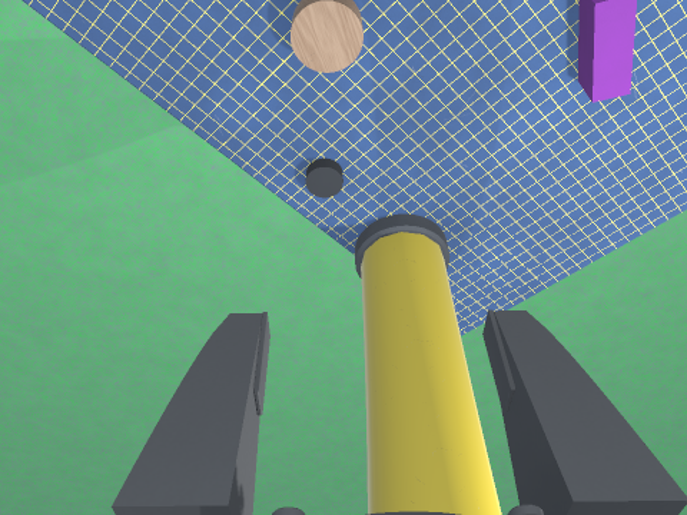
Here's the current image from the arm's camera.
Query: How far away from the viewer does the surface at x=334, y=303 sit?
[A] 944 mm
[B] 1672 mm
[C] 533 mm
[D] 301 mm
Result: B
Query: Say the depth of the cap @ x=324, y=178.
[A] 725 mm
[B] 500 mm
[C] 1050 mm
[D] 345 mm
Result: B
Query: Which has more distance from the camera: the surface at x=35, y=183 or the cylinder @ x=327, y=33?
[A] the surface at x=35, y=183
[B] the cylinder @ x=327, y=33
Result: A
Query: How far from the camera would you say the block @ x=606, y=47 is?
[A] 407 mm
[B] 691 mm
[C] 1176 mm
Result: A
